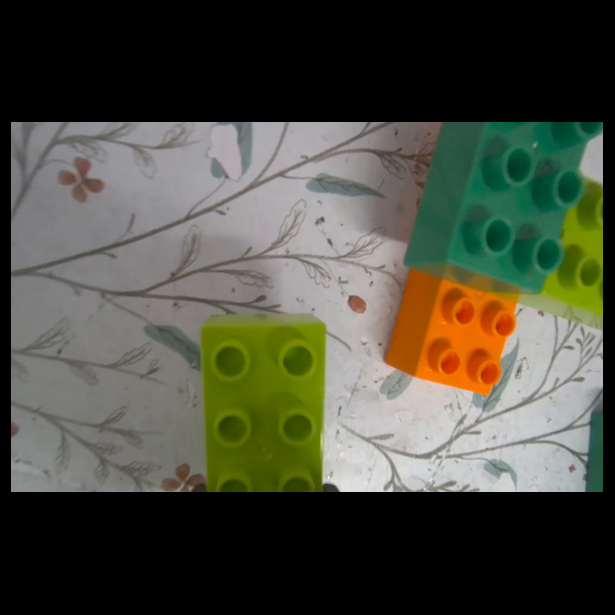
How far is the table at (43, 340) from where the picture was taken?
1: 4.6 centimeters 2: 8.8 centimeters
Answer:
2: 8.8 centimeters
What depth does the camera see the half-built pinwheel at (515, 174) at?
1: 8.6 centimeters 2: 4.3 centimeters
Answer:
1: 8.6 centimeters
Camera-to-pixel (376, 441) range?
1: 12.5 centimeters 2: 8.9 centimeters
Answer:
1: 12.5 centimeters
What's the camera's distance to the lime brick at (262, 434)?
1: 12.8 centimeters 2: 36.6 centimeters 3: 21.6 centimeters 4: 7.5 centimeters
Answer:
4: 7.5 centimeters
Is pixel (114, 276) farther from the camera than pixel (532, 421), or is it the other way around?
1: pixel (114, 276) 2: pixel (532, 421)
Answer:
2: pixel (532, 421)
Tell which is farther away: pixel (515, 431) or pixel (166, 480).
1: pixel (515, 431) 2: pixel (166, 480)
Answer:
1: pixel (515, 431)
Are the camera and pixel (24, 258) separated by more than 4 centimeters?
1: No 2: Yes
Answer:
2: Yes
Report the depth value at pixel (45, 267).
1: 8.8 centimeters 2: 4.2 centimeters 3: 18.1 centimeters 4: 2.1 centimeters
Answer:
1: 8.8 centimeters
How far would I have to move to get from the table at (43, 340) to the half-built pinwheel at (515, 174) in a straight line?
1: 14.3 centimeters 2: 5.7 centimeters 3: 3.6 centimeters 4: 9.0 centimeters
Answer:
1: 14.3 centimeters
